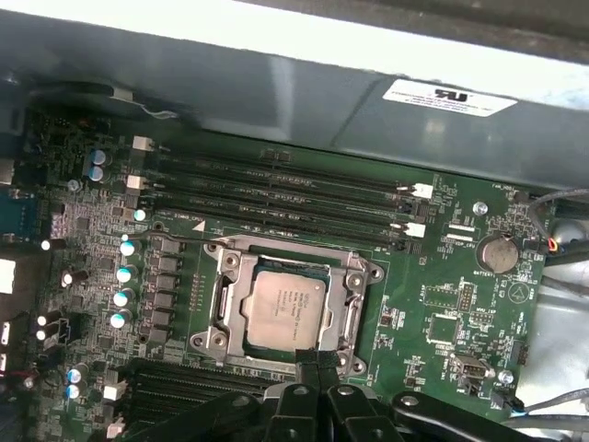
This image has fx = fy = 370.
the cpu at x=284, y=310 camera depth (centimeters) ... 20.5
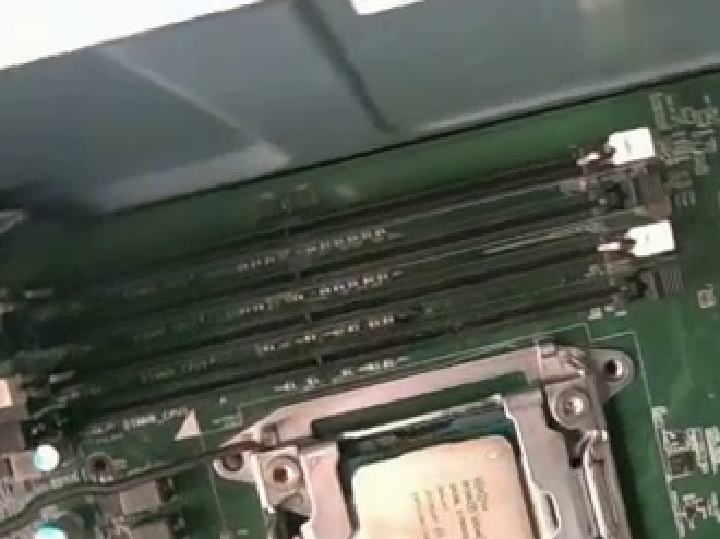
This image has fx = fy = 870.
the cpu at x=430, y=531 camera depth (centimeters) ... 20.2
